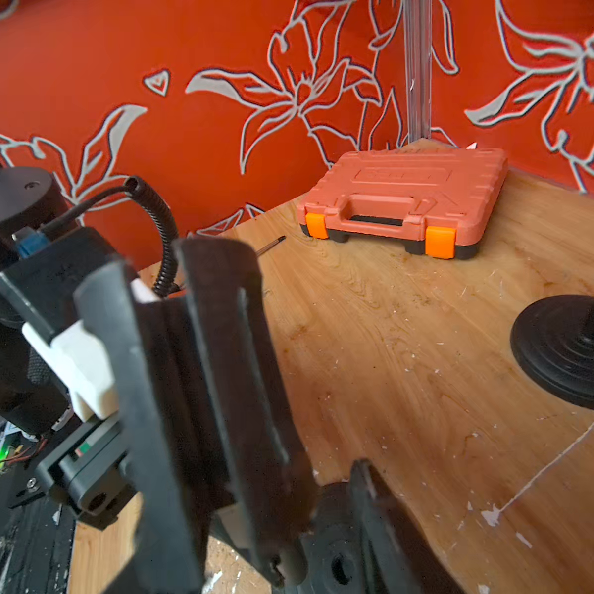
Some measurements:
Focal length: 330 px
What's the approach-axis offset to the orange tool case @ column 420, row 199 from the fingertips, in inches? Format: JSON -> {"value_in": 15.5}
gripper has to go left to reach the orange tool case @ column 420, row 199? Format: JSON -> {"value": false}
